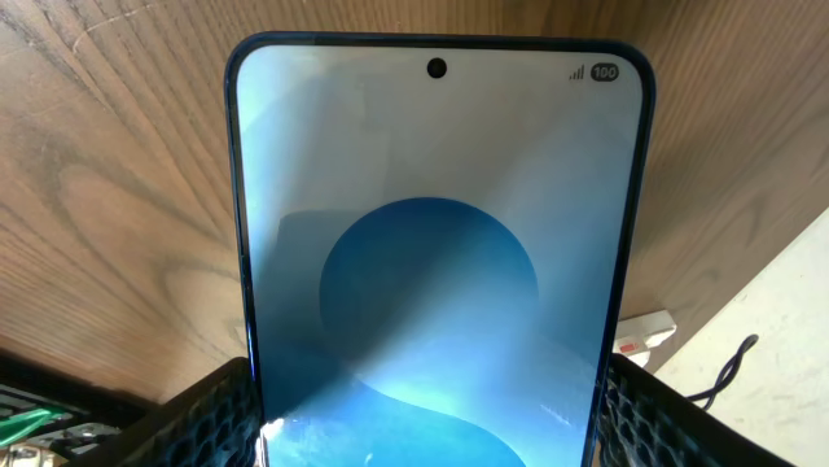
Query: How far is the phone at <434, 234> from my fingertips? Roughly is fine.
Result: My estimate: 4 cm.
